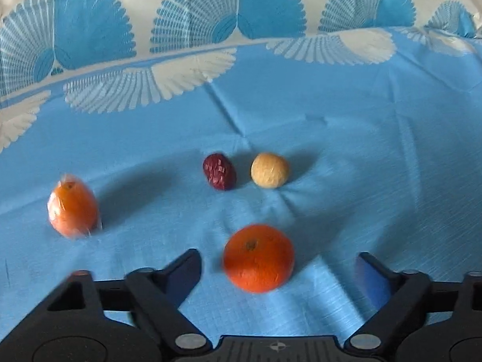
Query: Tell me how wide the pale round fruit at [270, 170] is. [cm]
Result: 2.7 cm
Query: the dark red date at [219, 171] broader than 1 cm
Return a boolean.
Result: True
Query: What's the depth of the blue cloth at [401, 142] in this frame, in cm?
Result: 24.7 cm
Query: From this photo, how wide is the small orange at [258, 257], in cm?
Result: 3.6 cm
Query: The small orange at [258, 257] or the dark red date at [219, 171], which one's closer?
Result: The small orange
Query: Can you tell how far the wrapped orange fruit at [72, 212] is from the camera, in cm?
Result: 15.6 cm
